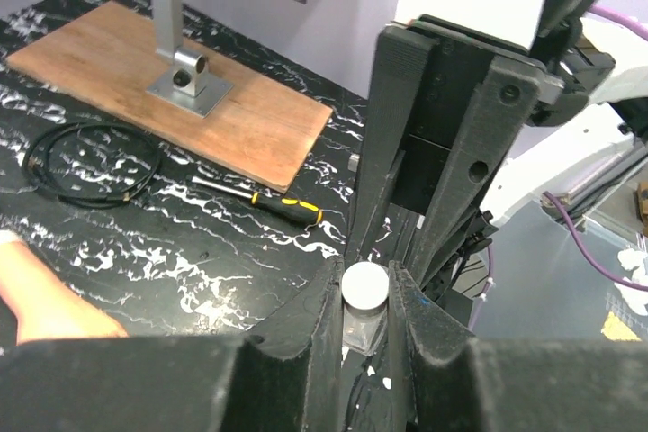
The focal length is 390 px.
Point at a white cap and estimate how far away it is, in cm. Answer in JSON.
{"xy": [364, 278], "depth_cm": 12.3}
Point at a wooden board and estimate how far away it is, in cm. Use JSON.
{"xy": [96, 58], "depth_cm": 61.1}
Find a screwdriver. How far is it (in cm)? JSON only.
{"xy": [298, 211], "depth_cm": 57.4}
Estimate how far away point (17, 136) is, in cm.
51.1
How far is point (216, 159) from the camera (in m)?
0.594
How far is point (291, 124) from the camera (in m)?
0.683
